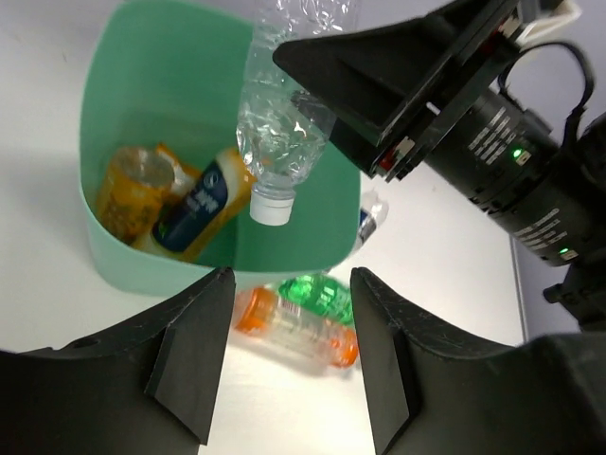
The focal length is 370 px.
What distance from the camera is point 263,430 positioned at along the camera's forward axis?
0.472 metres

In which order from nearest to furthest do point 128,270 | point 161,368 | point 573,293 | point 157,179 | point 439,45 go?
point 161,368 < point 439,45 < point 573,293 < point 128,270 < point 157,179

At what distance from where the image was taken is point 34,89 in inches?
17.63

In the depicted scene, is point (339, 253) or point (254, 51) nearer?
point (254, 51)

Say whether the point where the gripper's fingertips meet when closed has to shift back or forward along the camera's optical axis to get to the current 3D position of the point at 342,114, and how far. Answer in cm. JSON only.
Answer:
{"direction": "forward", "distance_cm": 4.2}

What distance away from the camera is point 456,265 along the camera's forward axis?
2.449 ft

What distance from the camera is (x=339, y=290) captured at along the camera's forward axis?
20.43 inches

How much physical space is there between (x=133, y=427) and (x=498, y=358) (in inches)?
2.48

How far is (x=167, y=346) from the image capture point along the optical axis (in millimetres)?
80

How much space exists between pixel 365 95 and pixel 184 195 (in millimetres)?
265

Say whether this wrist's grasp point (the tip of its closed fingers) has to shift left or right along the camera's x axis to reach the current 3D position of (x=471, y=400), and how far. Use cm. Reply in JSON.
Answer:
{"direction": "right", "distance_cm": 2.8}

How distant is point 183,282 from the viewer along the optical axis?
29.0 cm

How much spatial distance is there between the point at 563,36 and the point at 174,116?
2.118 feet

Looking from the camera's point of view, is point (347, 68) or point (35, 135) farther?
point (35, 135)

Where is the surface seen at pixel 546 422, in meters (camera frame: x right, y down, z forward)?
(0.022, 0.018, 0.034)

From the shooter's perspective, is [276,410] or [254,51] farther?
[276,410]

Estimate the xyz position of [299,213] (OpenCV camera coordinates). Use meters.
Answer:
(-0.006, -0.018, 0.359)

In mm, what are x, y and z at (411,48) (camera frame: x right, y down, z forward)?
(53, -92, 184)

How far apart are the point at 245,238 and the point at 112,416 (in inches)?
16.97

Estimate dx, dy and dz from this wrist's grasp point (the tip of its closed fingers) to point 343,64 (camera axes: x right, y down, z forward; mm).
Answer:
(25, -103, 41)

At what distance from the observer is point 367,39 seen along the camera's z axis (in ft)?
0.617

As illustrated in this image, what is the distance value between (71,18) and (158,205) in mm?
334

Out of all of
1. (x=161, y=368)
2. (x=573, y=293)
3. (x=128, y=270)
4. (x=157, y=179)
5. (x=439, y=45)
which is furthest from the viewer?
(x=157, y=179)

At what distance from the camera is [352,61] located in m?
0.189

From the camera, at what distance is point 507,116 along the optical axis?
7.88 inches

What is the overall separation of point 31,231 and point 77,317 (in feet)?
0.353

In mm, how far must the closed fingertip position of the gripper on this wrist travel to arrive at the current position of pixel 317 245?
176
